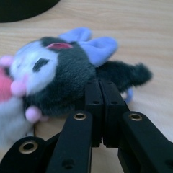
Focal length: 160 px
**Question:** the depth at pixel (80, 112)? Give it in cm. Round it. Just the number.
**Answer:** 7

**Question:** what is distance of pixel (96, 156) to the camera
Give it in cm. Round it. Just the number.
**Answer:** 11

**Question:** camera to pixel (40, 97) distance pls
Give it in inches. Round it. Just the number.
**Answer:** 4

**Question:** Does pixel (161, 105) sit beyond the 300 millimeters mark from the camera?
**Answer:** No.

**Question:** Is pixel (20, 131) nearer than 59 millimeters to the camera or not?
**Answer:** No.

